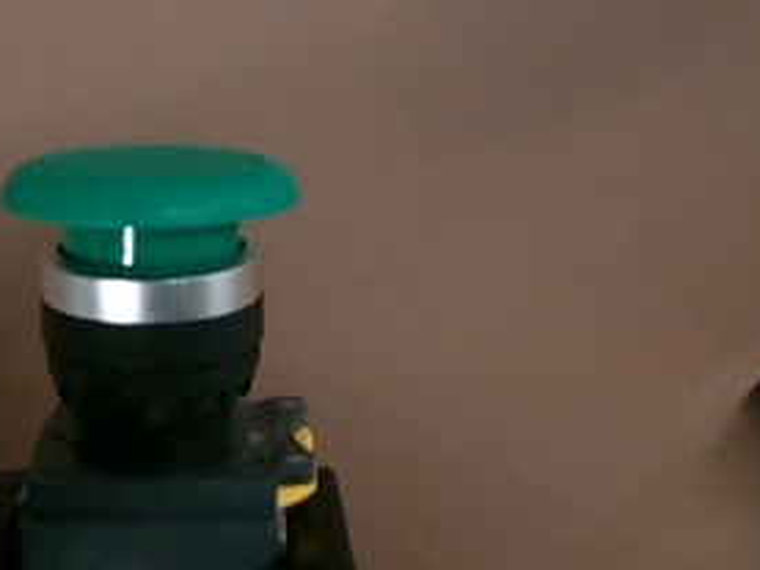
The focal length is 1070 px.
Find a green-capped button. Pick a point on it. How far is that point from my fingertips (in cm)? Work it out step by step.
Where the fingertips would meet: at (156, 524), depth ≈ 16.4 cm
Green-capped button: at (155, 213), depth ≈ 12.6 cm
Ahead = object depth − fingertip depth = 12.6 − 16.4 = -3.8 cm
Right of the fingertips ≈ 0.2 cm
Down from the fingertips ≈ -5.1 cm
Straight-line distance = √(ahead² + right² + down²) = √((-3.8)² + 0.2² + (-5.1)²) = 6.4 cm
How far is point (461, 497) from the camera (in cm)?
39.1
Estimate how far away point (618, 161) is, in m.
0.378
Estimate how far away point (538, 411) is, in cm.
38.9
